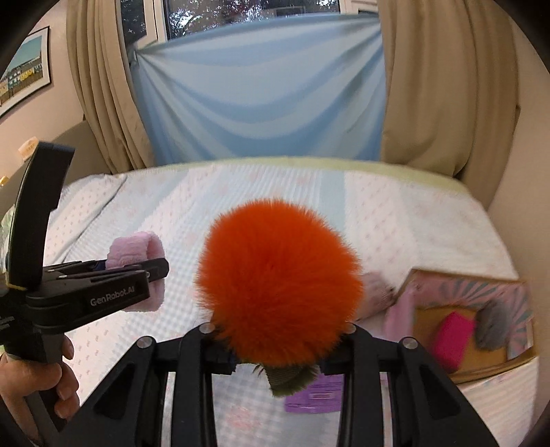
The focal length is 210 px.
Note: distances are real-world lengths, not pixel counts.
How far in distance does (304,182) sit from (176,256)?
416mm

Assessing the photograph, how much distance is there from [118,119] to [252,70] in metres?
0.745

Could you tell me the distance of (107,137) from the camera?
0.813 m

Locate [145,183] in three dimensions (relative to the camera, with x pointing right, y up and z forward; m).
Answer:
(-0.567, 0.220, 0.777)

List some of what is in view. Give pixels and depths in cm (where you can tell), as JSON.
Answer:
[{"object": "cardboard box", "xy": [481, 368]}, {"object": "orange pompom", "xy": [278, 292], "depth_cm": 7.1}]

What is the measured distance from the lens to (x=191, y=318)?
351 millimetres

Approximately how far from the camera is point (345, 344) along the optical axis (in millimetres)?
71

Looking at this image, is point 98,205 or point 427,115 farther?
point 98,205

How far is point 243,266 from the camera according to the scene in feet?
0.247

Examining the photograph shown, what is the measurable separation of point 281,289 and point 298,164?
693mm

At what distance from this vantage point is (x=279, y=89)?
2.483 ft

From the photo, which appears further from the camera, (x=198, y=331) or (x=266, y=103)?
(x=266, y=103)

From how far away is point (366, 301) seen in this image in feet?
1.003

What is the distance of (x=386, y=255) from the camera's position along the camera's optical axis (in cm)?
40.3

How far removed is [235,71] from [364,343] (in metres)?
1.024

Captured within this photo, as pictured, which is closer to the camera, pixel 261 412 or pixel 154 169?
pixel 261 412

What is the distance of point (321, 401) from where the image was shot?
233 mm

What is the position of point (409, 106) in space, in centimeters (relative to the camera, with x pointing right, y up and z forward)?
(45.4, 43.2, 50.9)
